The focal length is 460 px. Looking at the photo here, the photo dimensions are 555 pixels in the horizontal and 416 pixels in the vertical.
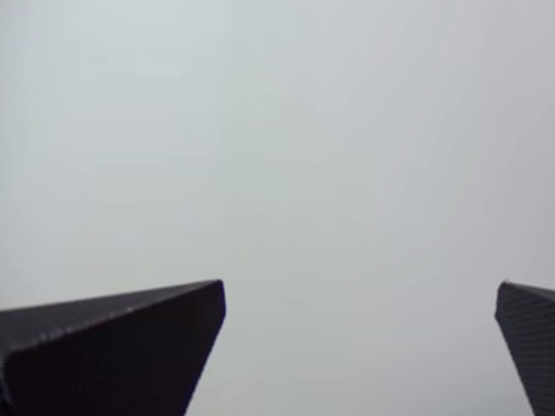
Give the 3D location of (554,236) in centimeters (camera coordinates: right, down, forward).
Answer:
(37.8, 4.5, 55.0)

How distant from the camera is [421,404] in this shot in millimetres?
575

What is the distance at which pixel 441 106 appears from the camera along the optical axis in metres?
0.57

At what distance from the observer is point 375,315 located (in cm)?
58.3

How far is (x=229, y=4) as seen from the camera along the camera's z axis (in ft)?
2.01

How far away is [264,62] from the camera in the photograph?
1.986 ft

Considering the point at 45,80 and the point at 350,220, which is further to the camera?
the point at 45,80

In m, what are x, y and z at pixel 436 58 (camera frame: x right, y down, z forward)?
(0.211, -0.203, 0.571)

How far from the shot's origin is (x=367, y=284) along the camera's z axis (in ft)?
1.92

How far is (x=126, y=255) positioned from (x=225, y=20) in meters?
0.36

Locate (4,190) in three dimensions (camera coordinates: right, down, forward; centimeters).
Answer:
(-46.4, -2.0, 67.2)

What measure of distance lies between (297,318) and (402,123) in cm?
29.3

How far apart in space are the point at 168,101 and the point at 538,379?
0.61 m

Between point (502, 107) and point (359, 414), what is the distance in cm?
47.0

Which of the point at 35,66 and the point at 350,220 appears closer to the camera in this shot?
the point at 350,220

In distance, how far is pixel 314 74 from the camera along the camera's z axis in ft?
1.95

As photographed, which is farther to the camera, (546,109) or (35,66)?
(35,66)

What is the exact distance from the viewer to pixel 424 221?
57.5cm

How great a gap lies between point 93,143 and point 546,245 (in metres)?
0.67

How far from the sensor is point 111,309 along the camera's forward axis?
7.2 centimetres

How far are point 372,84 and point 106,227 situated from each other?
0.43 metres
